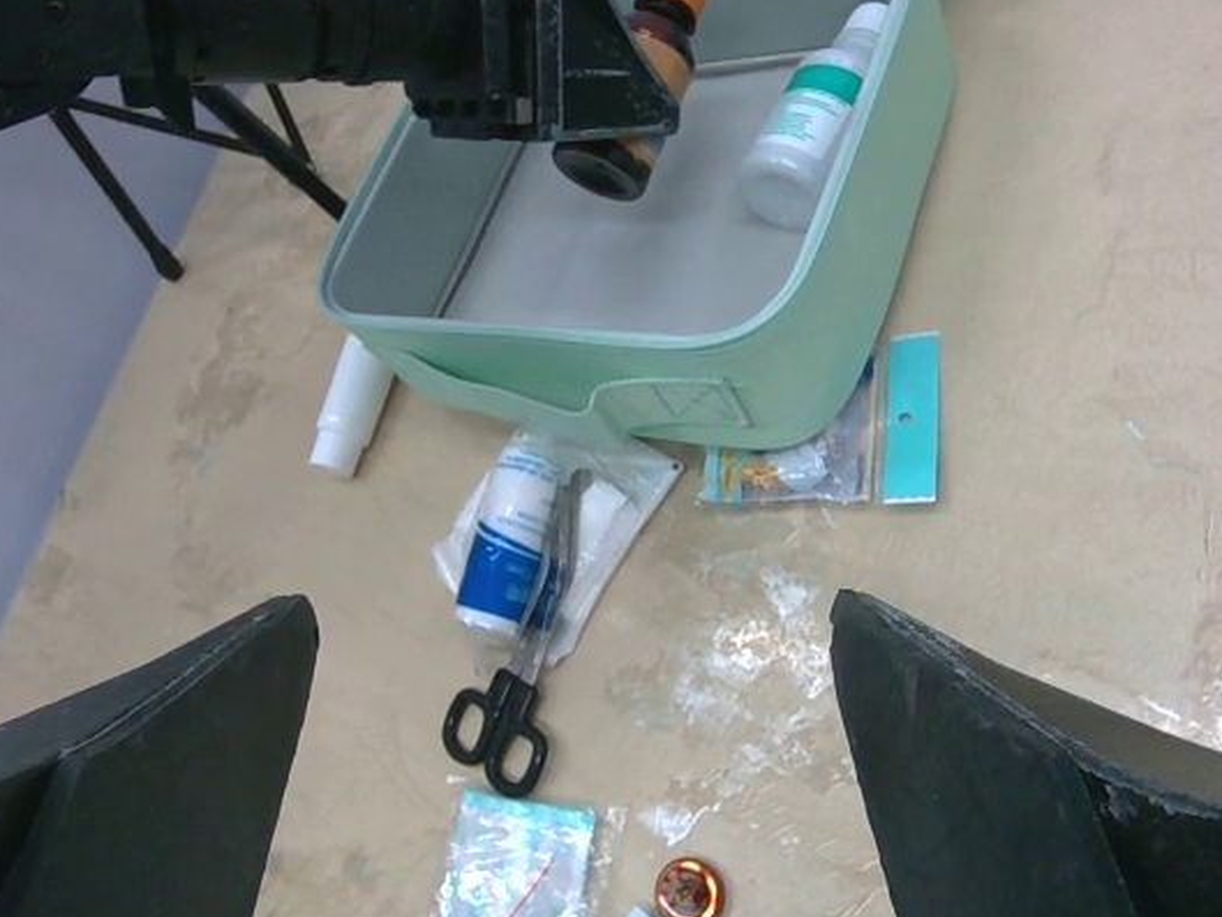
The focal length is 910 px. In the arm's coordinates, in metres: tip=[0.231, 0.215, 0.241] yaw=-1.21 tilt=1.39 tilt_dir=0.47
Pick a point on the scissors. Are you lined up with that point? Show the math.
Scissors: pixel (502, 705)
Where the gripper would land if it went straight down: (900, 809)
Error right in the picture ≈ -0.161 m
Error up in the picture ≈ 0.057 m
Picture right, in the arm's axes = (cos(yaw), sin(yaw)) = (cos(-1.21), sin(-1.21)) = (0.353, -0.936)
Picture up, in the arm's axes = (-sin(yaw), cos(yaw)) = (0.936, 0.353)
Move = error right × picture right + error up × picture up = -0.161 × (0.353, -0.936) + 0.057 × (0.936, 0.353) = (-0.003, 0.171) m
Target = tip + move = (0.231, 0.215) + (-0.003, 0.171) = (0.228, 0.386) m
Length of the move = √((-0.003)² + 0.171²) = 0.171 m
Lined up (within 0.02 m)? 0.171 ≥ 0.02, so no
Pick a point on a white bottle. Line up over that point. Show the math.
White bottle: pixel (784, 169)
Where the gripper would land if it went straight down: (900, 809)
Error right in the picture ≈ 0.009 m, after correcting for the viewing angle (in raw pixels, the point is left of the landing spot)
Error up in the picture ≈ 0.247 m
Picture right, in the arm's axes = (cos(yaw), sin(yaw)) = (cos(-1.21), sin(-1.21)) = (0.353, -0.936)
Picture up, in the arm's axes = (-sin(yaw), cos(yaw)) = (0.936, 0.353)
Move = error right × picture right + error up × picture up = 0.009 × (0.353, -0.936) + 0.247 × (0.936, 0.353) = (0.234, 0.079) m
Target = tip + move = (0.231, 0.215) + (0.234, 0.079) = (0.465, 0.294) m
Length of the move = √(0.234² + 0.079²) = 0.247 m
Lined up to begin with (within 0.02 m)? 0.247 ≥ 0.02, so no
